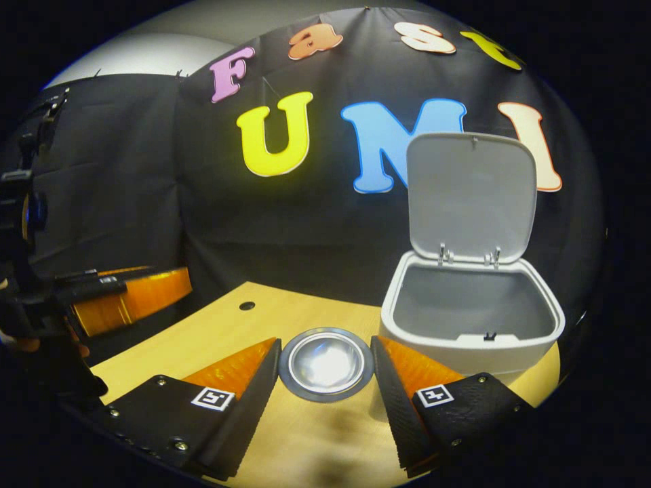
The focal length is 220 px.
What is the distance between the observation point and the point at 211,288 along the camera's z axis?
892 millimetres

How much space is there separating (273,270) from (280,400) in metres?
0.508

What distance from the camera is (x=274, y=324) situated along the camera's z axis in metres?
0.502

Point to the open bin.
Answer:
[470, 318]

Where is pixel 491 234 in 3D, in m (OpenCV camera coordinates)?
(0.220, -0.015, 0.229)

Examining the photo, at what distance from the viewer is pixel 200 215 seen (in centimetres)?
74.7

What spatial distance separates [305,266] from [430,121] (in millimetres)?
602

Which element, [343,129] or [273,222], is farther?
[273,222]

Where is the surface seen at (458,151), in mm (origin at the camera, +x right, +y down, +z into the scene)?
(157, -126, 203)

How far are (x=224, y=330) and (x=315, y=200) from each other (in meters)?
0.466

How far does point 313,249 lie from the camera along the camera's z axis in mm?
663

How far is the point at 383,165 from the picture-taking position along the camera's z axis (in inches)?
19.98

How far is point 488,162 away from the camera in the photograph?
0.629 ft

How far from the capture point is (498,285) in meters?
0.235

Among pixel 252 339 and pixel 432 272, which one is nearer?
pixel 432 272

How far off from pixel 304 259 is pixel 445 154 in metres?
0.548

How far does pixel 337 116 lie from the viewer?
0.496 meters

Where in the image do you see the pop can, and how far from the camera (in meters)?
[326,364], 0.112 meters

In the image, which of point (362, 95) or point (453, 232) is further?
point (362, 95)
